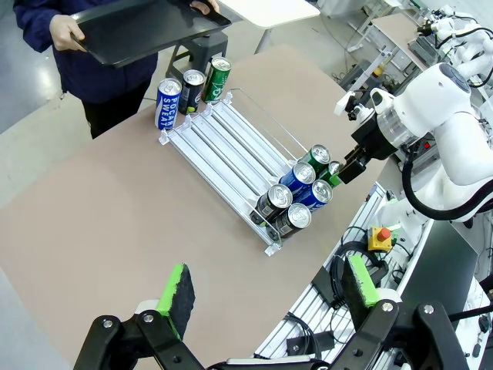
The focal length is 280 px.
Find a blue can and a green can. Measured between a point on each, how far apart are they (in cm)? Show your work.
Blue can: pixel (317, 196), depth ~ 55.3 cm
Green can: pixel (317, 157), depth ~ 59.3 cm
Difference across the image ~ 8.3 cm
Depth difference = 59.3 - 55.3 = 4.0 cm
Straight-line distance = sqrt(difference across the image**2 + depth difference**2) = sqrt(8.3**2 + 4.0**2) = 9.2 cm
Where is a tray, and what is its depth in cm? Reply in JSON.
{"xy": [125, 31], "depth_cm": 51.6}
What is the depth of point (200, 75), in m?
0.624
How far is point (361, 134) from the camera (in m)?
0.495
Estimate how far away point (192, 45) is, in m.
1.598
